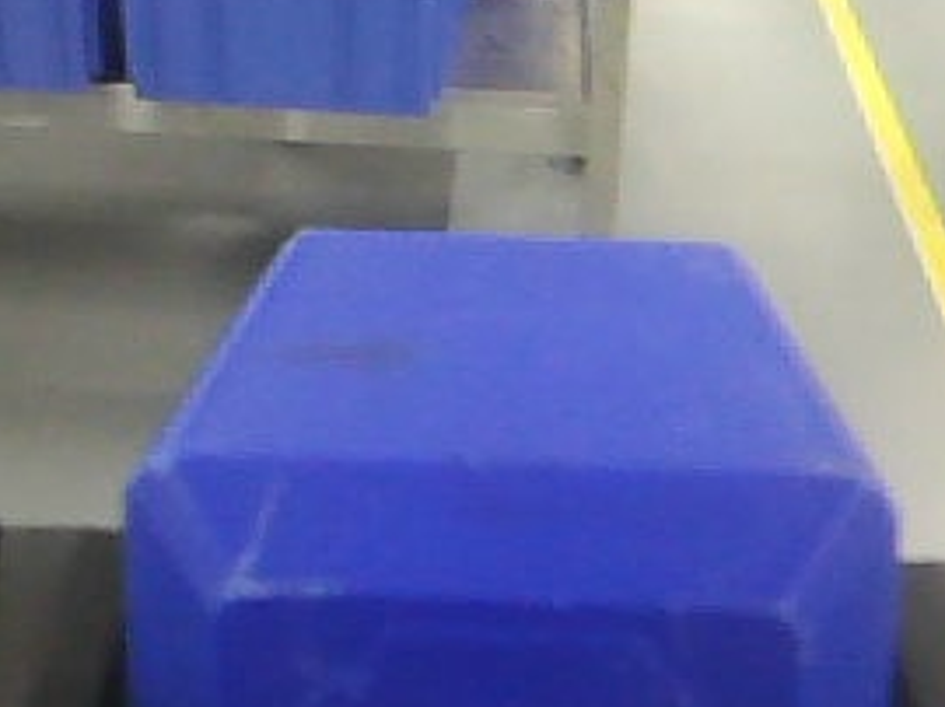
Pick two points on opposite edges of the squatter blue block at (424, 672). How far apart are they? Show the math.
Physical size ~ 4.2 cm
Endpoints: (131, 672), (890, 672)
Size in pixels = 890 - 131 = 759 px
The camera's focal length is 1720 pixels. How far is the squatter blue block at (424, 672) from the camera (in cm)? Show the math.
Distance from the camera = focal length * physical size / size in pixels = 1720 * 4.2 / 759 = 9.5 cm
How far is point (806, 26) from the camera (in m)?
3.15
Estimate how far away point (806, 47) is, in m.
3.06
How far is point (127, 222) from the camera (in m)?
2.36
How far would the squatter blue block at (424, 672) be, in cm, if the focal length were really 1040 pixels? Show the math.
Distance from the camera = focal length * physical size / size in pixels = 1040 * 4.2 / 759 = 5.8 cm
